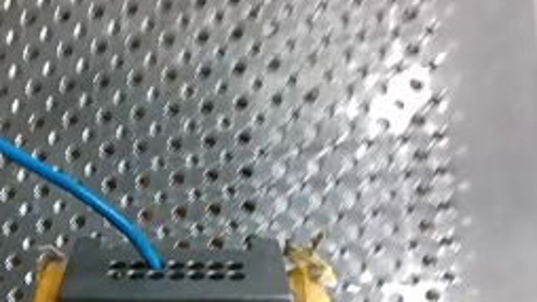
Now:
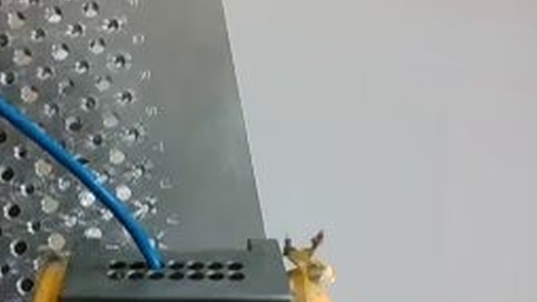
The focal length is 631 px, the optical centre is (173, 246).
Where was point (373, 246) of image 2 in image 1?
out of view
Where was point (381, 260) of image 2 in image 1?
out of view
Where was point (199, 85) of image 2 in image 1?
[498, 26]
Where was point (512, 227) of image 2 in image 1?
out of view
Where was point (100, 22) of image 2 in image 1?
out of view
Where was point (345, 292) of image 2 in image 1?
out of view
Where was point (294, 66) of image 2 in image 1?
out of view
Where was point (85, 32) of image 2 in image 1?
out of view
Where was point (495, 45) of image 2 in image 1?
out of view
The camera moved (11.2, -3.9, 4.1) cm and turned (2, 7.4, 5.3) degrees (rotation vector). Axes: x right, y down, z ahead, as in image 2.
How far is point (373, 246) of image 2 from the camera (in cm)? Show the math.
In image 1: out of view, so can't triangulate
Estimated depth ≈ 36.0 cm
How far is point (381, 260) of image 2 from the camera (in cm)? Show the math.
In image 1: out of view, so can't triangulate
Estimated depth ≈ 36.0 cm
